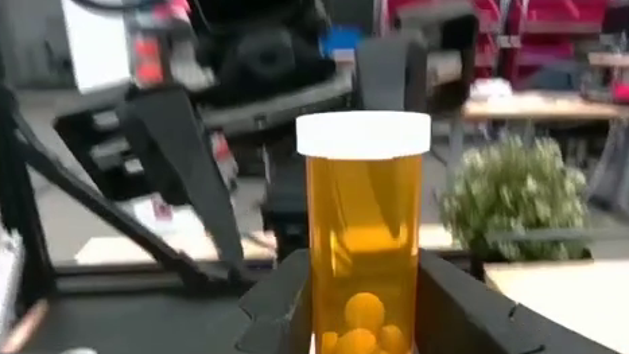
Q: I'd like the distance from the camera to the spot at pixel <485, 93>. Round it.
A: 264 centimeters.
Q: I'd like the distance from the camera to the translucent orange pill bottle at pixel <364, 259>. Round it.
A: 8 centimeters.
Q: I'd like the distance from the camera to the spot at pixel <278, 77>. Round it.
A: 19 centimeters.
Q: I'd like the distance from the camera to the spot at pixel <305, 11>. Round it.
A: 19 centimeters.
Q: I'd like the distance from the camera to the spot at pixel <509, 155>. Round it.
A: 52 centimeters.
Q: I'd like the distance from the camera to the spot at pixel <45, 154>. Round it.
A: 54 centimeters.
